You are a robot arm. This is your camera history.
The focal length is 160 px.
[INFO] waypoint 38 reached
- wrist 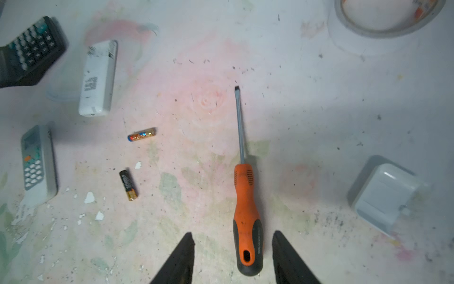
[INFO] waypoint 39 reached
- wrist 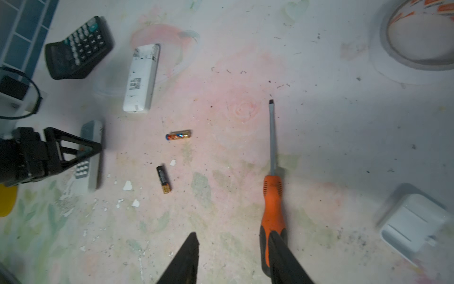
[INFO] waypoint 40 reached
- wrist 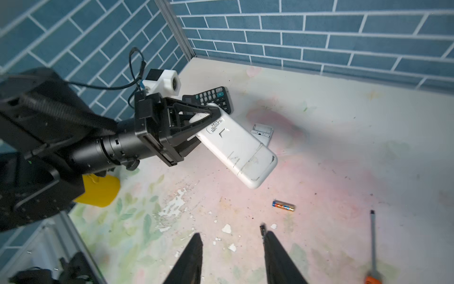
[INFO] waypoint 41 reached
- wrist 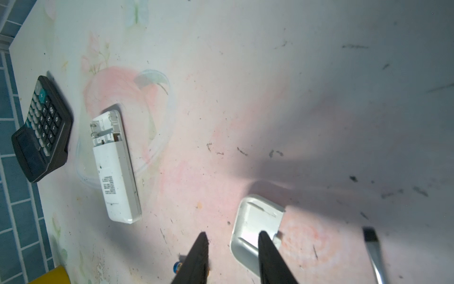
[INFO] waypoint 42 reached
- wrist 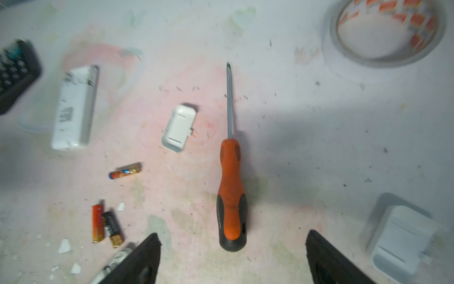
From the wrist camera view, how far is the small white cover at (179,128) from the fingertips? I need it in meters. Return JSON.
{"answer_m": 0.154}

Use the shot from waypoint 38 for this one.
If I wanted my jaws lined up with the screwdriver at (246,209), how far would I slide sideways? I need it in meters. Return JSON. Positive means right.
{"right_m": 0.018}

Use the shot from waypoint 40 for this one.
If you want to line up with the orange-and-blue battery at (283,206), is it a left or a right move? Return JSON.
{"answer": "right"}

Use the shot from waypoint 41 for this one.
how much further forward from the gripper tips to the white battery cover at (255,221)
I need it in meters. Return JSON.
{"answer_m": 0.025}

